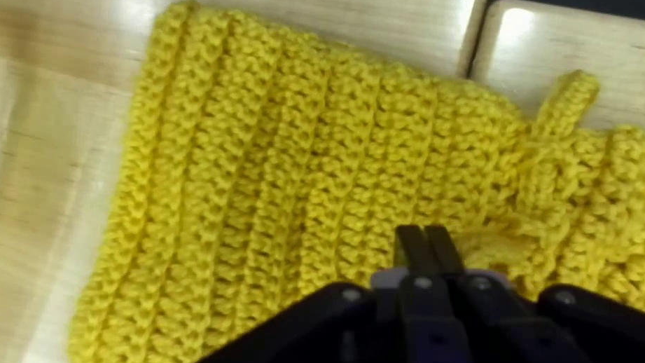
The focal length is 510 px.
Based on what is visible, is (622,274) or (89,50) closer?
(622,274)

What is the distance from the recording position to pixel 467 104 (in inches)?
7.85

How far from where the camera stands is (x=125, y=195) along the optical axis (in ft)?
0.735

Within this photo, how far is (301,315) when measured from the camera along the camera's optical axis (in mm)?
111

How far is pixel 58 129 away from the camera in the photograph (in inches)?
10.07

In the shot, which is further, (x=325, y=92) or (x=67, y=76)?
(x=67, y=76)

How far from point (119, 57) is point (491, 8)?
176 millimetres

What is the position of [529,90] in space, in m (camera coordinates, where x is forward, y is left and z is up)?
(0.221, -0.089, 0.039)

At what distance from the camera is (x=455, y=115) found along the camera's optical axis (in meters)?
0.202

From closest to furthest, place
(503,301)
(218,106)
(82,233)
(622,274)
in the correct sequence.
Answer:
1. (503,301)
2. (622,274)
3. (218,106)
4. (82,233)

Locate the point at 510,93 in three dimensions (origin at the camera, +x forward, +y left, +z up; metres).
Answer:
(0.223, -0.081, 0.038)

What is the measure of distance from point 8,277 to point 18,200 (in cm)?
3.8

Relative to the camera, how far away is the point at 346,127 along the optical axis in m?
0.212

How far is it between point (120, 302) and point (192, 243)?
39mm

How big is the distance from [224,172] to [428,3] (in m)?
0.118

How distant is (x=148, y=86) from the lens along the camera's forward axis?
224 millimetres

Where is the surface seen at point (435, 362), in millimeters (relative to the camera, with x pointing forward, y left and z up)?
(89, -20, -32)

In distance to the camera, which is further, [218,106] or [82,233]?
[82,233]

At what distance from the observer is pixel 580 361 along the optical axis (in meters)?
0.090

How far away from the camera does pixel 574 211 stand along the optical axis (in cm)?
18.8

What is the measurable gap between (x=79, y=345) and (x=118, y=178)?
0.256 feet

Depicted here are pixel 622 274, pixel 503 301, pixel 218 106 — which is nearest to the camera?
pixel 503 301

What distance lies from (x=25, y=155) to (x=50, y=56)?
51 mm
